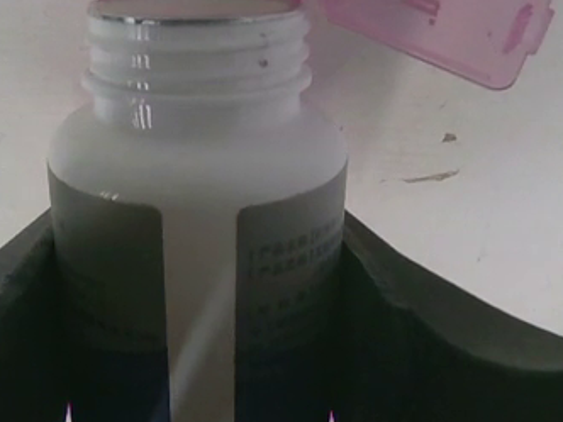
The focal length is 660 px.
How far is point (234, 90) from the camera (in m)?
0.092
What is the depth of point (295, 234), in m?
0.097
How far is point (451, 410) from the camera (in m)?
0.065
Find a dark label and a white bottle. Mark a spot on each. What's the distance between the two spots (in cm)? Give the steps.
Dark label: pixel (109, 243), depth ≈ 9.5 cm
White bottle: pixel (199, 177), depth ≈ 9.1 cm
Gap across the image ≈ 1.6 cm
Depth gap = 9.5 - 9.1 = 0.4 cm
Straight-line distance = √(gap across the image² + depth gap²) = √(1.6² + 0.4²) = 1.6 cm
